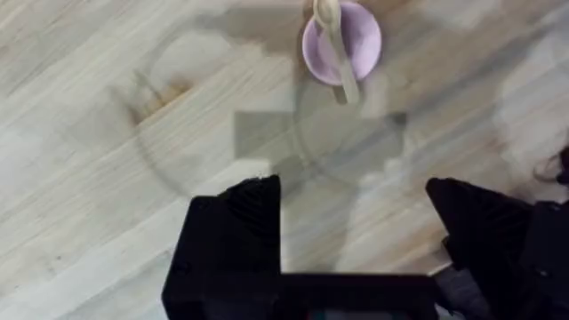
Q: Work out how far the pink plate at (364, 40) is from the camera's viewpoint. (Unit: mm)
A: About 325 mm from the camera.
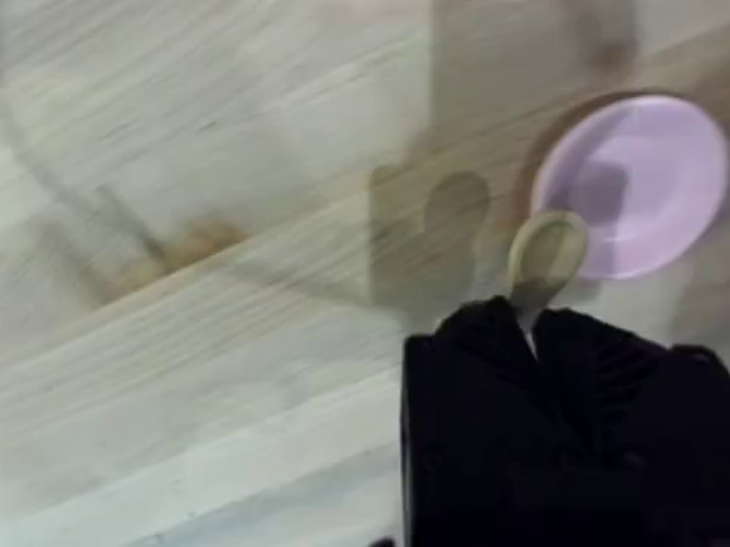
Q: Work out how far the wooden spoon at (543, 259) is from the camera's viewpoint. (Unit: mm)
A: About 189 mm from the camera.
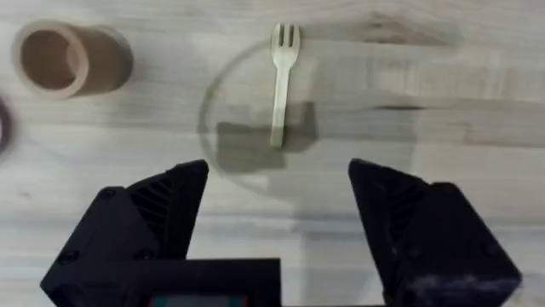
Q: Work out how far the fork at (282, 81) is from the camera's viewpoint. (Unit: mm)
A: About 289 mm from the camera.
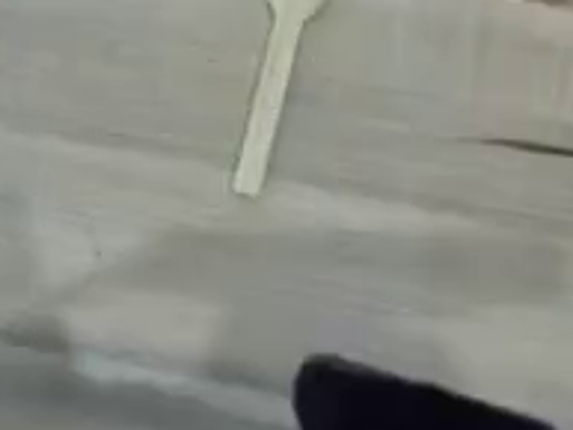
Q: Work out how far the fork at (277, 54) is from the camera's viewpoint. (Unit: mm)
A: About 462 mm from the camera.
